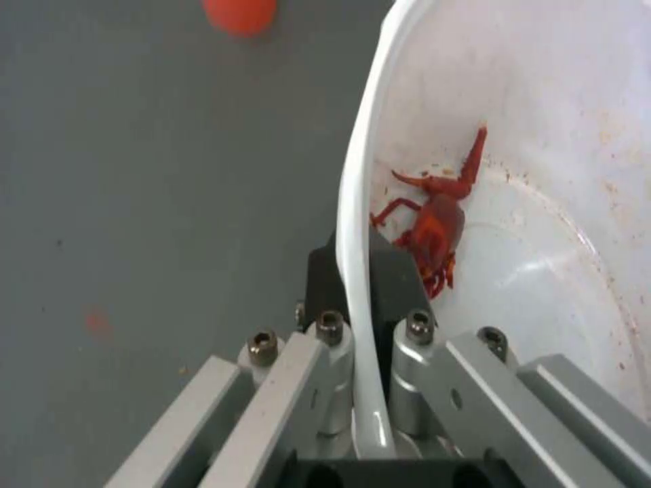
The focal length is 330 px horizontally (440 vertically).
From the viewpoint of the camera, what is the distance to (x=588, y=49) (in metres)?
0.163

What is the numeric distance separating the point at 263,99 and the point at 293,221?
7.4 cm

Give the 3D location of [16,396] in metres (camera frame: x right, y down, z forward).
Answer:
(-0.153, 0.058, 0.162)

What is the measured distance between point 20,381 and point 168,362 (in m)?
0.071

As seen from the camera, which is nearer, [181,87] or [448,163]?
[448,163]

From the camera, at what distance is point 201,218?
200mm

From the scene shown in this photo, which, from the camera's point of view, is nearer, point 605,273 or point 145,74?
point 605,273

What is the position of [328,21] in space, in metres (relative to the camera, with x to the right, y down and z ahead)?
(0.002, -0.131, 0.260)

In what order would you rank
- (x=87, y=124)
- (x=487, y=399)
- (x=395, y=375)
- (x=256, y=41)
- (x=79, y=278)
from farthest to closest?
(x=256, y=41) → (x=87, y=124) → (x=79, y=278) → (x=395, y=375) → (x=487, y=399)

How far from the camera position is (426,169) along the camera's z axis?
0.189 meters

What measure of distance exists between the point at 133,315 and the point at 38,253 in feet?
0.205

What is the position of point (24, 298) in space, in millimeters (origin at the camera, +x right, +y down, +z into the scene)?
(-163, 23, 177)

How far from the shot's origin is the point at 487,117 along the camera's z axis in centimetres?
18.7

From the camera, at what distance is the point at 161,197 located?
0.202 metres

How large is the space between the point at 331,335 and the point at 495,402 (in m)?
0.042

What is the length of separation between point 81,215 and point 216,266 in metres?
0.084

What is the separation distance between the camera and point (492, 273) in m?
0.196

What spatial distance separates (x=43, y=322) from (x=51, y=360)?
0.68 inches

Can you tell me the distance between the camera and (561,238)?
19.7cm

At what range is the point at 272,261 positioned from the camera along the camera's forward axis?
196 mm

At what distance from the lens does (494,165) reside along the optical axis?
200 mm

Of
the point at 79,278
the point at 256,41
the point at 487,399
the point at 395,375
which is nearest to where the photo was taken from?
the point at 487,399
